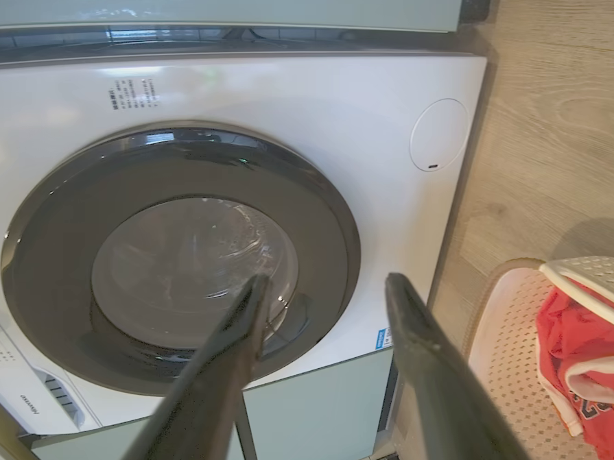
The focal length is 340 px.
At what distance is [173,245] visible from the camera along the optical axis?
0.507m

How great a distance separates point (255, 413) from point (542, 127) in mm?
759

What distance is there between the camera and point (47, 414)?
0.588 m

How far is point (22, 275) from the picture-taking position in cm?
42.5

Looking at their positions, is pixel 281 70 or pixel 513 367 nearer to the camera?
pixel 281 70

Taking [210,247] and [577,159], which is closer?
[577,159]

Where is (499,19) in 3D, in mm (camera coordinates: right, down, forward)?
(288, -316, 483)

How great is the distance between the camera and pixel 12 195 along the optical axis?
0.400 metres

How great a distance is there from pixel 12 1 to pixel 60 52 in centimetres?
5.6

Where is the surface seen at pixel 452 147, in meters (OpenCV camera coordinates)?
(0.235, -0.134, 0.536)

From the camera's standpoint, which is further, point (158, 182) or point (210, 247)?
point (210, 247)

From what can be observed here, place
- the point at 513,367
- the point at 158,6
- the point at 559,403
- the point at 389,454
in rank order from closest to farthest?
the point at 158,6 → the point at 559,403 → the point at 513,367 → the point at 389,454

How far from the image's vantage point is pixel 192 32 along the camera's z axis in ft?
1.253

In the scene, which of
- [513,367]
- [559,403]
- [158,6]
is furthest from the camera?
[513,367]

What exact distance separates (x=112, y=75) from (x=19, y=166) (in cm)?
14.9

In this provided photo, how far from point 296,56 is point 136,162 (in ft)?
0.739

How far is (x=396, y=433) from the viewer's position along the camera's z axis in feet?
3.505

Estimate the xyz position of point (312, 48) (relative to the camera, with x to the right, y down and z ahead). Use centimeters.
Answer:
(0.7, -22.5, 41.7)

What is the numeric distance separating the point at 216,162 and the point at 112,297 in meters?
0.272

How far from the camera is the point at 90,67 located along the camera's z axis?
1.192 feet

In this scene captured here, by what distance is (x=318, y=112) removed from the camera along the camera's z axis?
447 mm

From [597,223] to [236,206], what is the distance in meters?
0.466

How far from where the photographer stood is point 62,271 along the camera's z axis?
1.469ft
